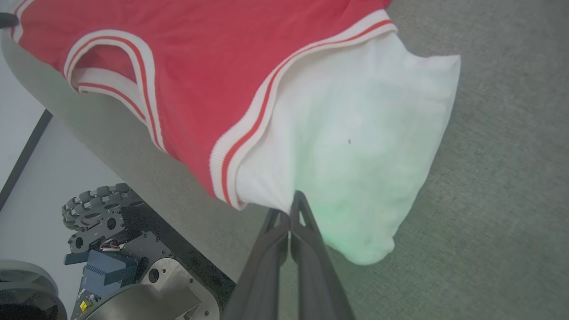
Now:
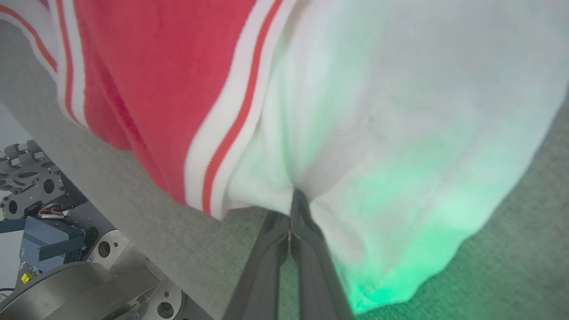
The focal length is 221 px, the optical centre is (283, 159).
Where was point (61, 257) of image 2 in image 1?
[118, 283]
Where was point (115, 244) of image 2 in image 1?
[164, 270]
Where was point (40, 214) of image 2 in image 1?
[101, 248]
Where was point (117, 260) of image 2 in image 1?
[164, 284]
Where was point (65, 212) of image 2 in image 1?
[121, 246]
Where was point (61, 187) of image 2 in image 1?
[122, 224]
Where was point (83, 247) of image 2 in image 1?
[135, 275]
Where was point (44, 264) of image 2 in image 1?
[104, 289]
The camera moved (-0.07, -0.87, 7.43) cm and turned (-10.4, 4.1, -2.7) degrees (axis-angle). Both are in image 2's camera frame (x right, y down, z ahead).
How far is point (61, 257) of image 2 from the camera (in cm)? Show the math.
In image 1: (118, 283)
Lens distortion: too large to triangulate
Depth ≈ 28.7 cm
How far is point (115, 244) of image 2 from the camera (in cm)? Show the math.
In image 1: (164, 270)
Lens distortion: small
With the camera's turn undone = (164, 270) rotated by (10.4, -4.1, 2.7) degrees = (148, 221)
Shift in x = 148 - 115 = 33 px
Pixels from centre = 148 - 283 = -135 px
Depth = (focal length * move right - pixels from centre * move ahead) / shift = (221 * (-0.07) - (-135) * 7.43) / 33 = (-15.47 - (-1003.05)) / 33 = 987.58 / 33 = 29.9 cm
